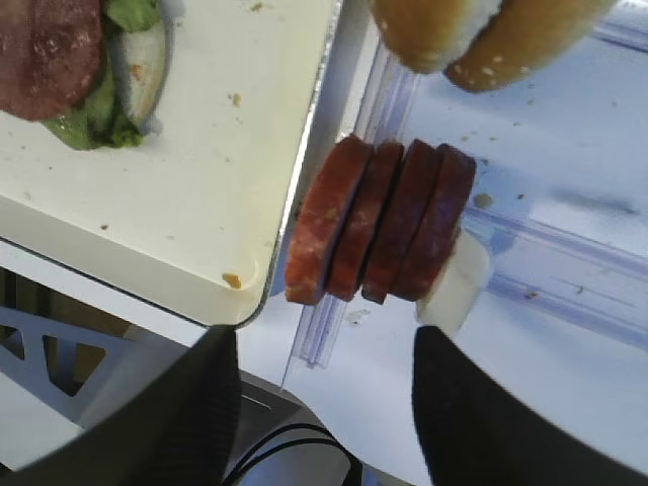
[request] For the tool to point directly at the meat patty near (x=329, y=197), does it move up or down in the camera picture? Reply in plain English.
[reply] Up, in the image.
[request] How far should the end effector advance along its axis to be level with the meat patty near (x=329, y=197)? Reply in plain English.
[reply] 2.0 in.
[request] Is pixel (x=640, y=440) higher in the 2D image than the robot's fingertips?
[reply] No.
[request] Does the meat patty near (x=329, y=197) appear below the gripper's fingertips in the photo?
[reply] No.
